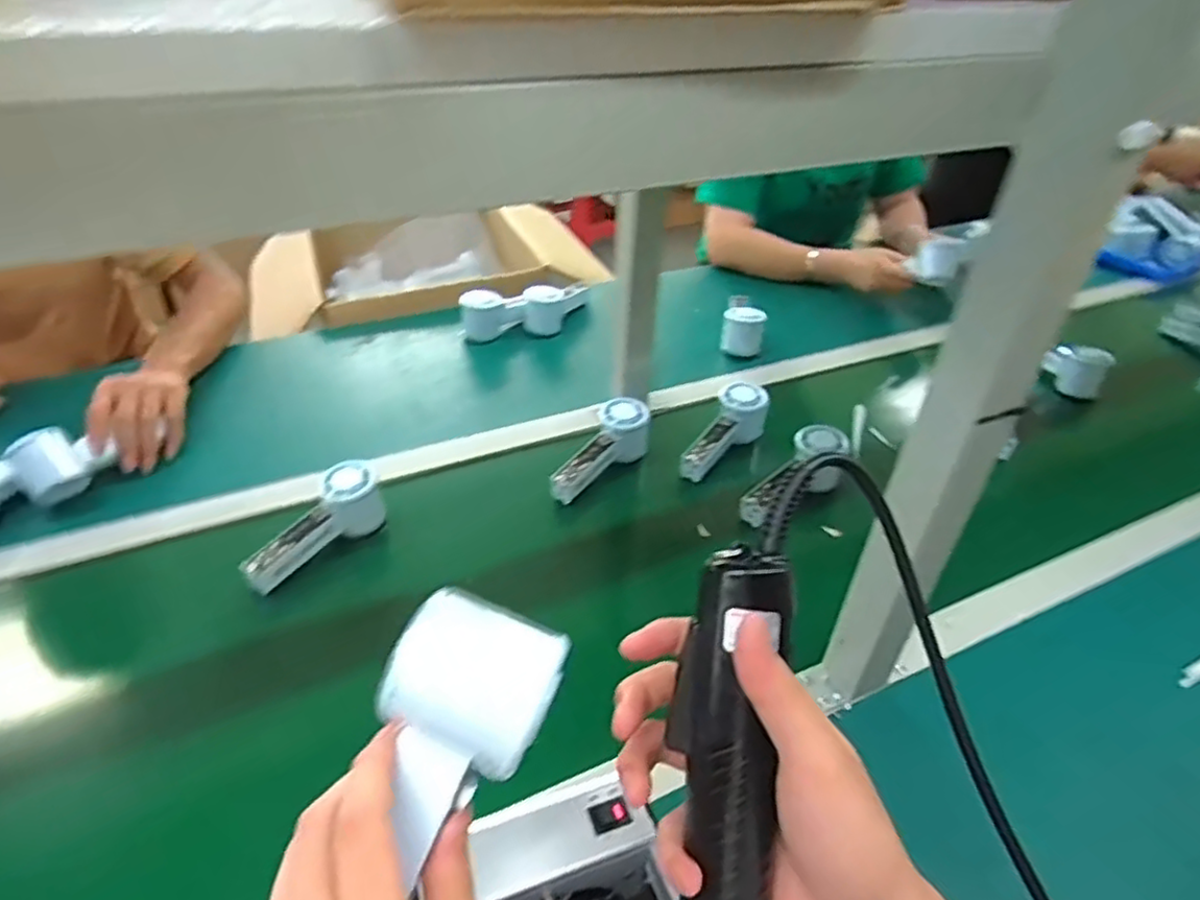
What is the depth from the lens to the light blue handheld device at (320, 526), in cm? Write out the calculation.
Edge pixels: (239, 570), (379, 488)
Real span across the line of sight ≈ 16.3 cm
Span in the image = √((379 − 239)² + (570 − 488)²) = 162 px
Focal length ≈ 700 px
Distance = focal length × real span / span in the image = 700 × 16.3 / 162 = 70.4 cm
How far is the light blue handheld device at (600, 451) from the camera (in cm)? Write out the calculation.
Edge pixels: (639, 399), (565, 506)
Real span across the line of sight ≈ 14.8 cm
Span in the image = √((639 − 565)² + (506 − 399)²) = 130 px
Distance = focal length × real span / span in the image = 700 × 14.8 / 130 = 79.7 cm
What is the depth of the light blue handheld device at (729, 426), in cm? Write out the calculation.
Edge pixels: (758, 384), (696, 484)
Real span across the line of sight ≈ 14.2 cm
Span in the image = √((758 − 696)² + (484 − 384)²) = 118 px
Distance = focal length × real span / span in the image = 700 × 14.2 / 118 = 84.2 cm
